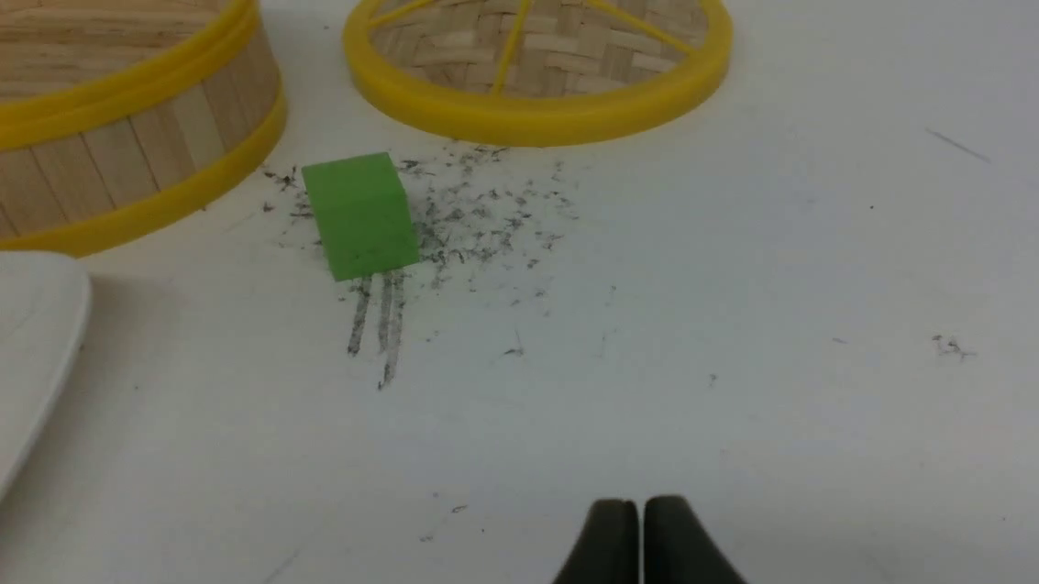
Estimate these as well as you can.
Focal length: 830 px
Which way should the green cube at [356, 193] slide to reach the nearer side edge of the photo, right or left?
=> left
Suppose a robot must pull the green cube at [356, 193], not push it, so it ends up further off-centre in the image. Which side of the green cube at [356, 193] should the gripper hold, right or left?
=> left
